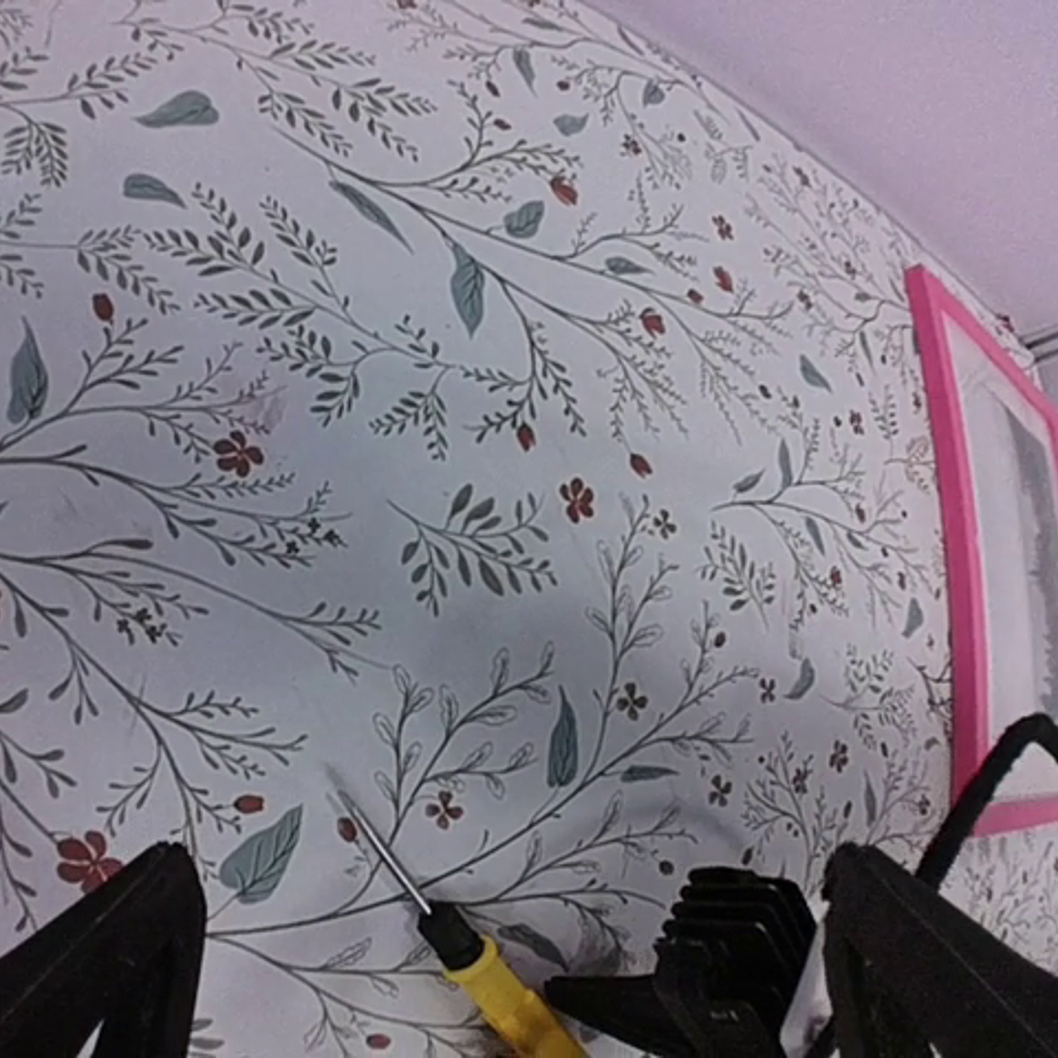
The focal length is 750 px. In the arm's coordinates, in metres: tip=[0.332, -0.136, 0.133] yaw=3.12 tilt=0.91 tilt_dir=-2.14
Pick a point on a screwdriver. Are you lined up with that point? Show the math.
Screwdriver: pixel (474, 964)
Going straight down, the gripper lands at: (264, 810)
Error right in the picture: about 0.060 m
Error up in the picture: about -0.048 m
Picture right, in the arm's axes = (cos(yaw), sin(yaw)) = (cos(3.12), sin(3.12)) = (-1.000, 0.022)
Picture up, in the arm's axes = (-sin(yaw), cos(yaw)) = (-0.022, -1.000)
Move = error right * picture right + error up * picture up = 0.060 * (-1.000, 0.022) + (-0.048) * (-0.022, -1.000) = (-0.059, 0.049) m
New position = tip + move = (0.332, -0.136) + (-0.059, 0.049) = (0.273, -0.087) m
Distance to move = sqrt((-0.059)^2 + 0.049^2) = 0.077 m
Lined up (within 0.02 m)? 0.077 >= 0.02, so no
